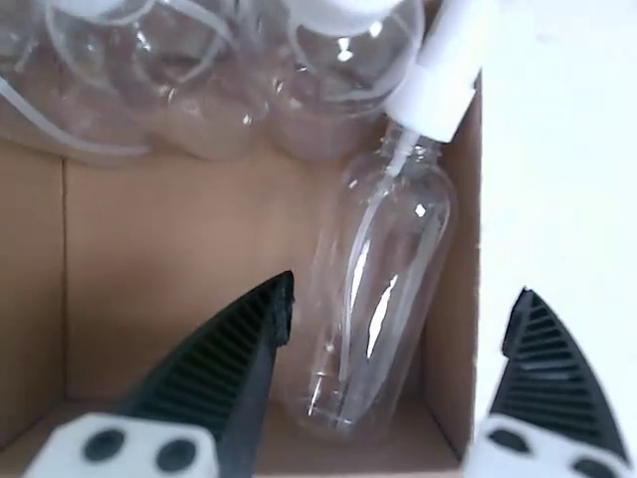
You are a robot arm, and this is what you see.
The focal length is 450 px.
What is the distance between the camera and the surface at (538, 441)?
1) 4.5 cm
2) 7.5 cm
2
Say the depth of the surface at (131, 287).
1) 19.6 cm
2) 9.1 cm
1
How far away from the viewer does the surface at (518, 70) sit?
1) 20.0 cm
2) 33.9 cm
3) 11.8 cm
1
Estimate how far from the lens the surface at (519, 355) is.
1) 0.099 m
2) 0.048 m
1
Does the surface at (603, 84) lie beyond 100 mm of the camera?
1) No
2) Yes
2
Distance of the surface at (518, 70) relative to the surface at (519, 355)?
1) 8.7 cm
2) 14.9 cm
2
